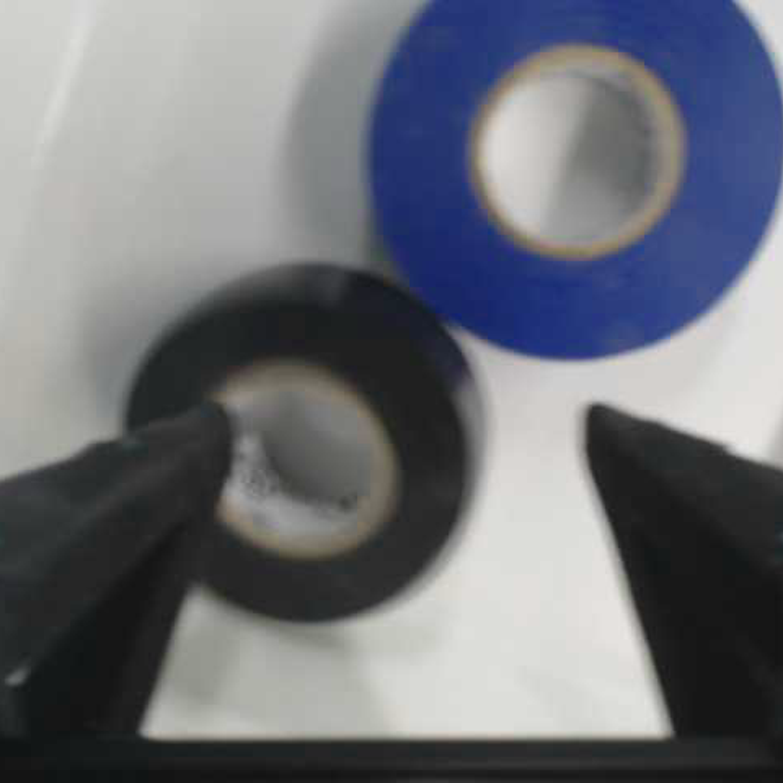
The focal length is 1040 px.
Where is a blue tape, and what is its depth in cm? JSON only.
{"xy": [545, 305], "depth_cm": 18.6}
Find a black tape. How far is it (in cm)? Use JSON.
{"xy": [341, 322], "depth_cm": 17.0}
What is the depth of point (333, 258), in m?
0.21
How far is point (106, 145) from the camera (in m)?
0.20
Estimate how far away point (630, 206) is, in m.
0.20
